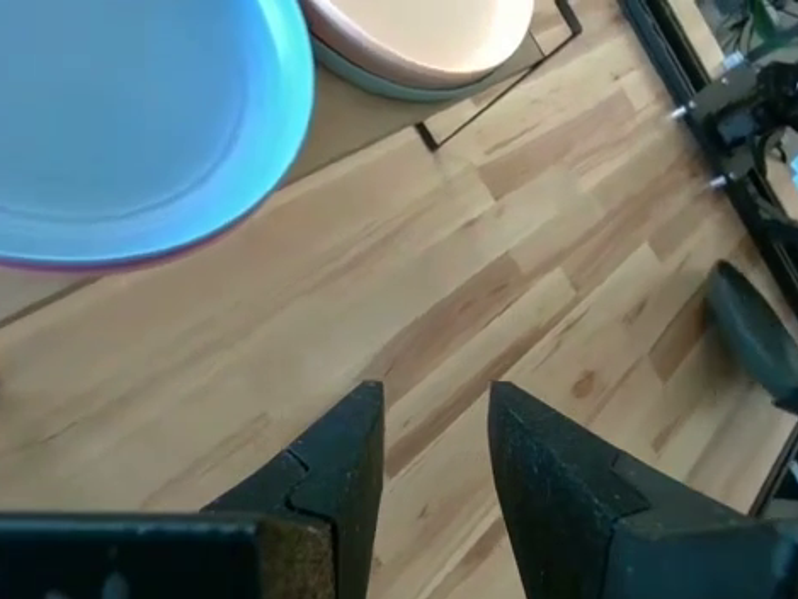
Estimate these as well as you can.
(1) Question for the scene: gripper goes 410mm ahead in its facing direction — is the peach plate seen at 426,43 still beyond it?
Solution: nope
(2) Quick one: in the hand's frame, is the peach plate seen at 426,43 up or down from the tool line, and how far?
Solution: up: 90mm
